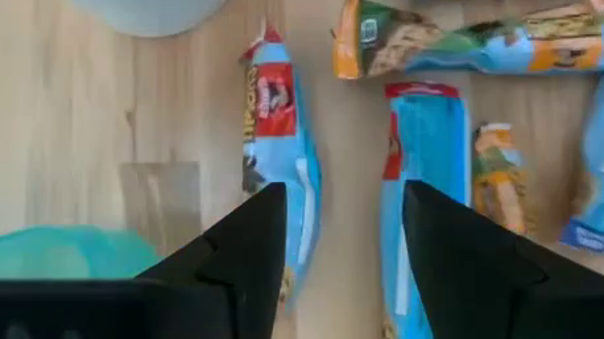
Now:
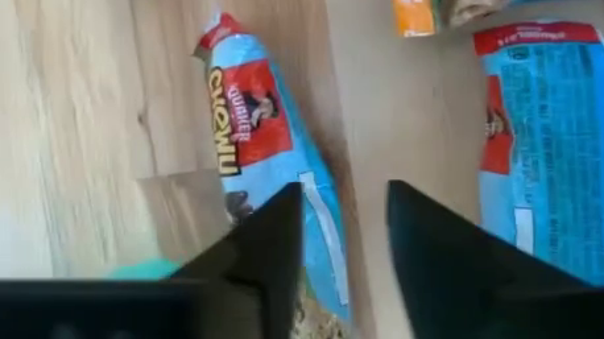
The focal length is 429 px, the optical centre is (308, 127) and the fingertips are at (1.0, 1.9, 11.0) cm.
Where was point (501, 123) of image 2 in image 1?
[397, 145]
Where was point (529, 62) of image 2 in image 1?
[416, 106]
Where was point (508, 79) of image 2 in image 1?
[403, 116]
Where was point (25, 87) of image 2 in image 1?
[32, 82]
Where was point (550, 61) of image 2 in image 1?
[429, 106]
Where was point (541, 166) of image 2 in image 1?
[418, 174]
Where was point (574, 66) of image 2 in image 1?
[442, 111]
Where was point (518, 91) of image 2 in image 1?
[408, 124]
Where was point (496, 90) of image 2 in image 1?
[395, 122]
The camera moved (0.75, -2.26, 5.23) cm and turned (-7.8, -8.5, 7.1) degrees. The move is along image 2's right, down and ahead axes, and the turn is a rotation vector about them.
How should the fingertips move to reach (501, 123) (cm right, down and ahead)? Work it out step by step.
Same point in image 1: (397, 145)
Lens distortion: small
Without the rotation = (397, 145) rotated by (7.8, 8.5, -7.1) degrees = (465, 70)
Shift in y = 70 - 123 = -53 px
Pixels from centre = 70 - 127 = -57 px
Depth = (focal length × move down - pixels from centre × move ahead) / shift = (429 × (-2.26) - (-57) × 5.23) / (-53) = (-969.54 - (-298.11)) / (-53) = -671.43 / (-53) = 12.7 cm
Right of the camera = (x - centre x) × depth / focal length = (501 - 308) × 12.7 / 429 = 5.7 cm
Down from the camera = (y - centre y) × depth / focal length = (123 - 127) × 12.7 / 429 = -0.1 cm
Offset = (right, down, depth) - fingertips = (5.7, -0.1, 12.7) - (1.0, 1.9, 11.0) = (4.7, -2.0, 1.7) cm
Between the fingers? no
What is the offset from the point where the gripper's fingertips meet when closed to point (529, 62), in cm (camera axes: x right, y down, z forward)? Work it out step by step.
Same point in image 1: (416, 106)
Lens distortion: small
Without the rotation = (416, 106) rotated by (7.8, 8.5, -7.1) degrees = (482, 26)
Shift in x = 482 - 529 = -47 px
Pixels from centre = 482 - 308 = 174 px
Depth = (focal length × move right - pixels from centre × move ahead) / shift = (429 × 0.75 - 174 × 5.23) / (-47) = (321.75 - 910.02) / (-47) = -588.27 / (-47) = 12.5 cm
Right of the camera = (x - centre x) × depth / focal length = (529 - 308) × 12.5 / 429 = 6.4 cm
Down from the camera = (y - centre y) × depth / focal length = (62 - 127) × 12.5 / 429 = -1.9 cm
Offset = (right, down, depth) - fingertips = (6.4, -1.9, 12.5) - (1.0, 1.9, 11.0) = (5.4, -3.8, 1.5) cm
Between the fingers? no
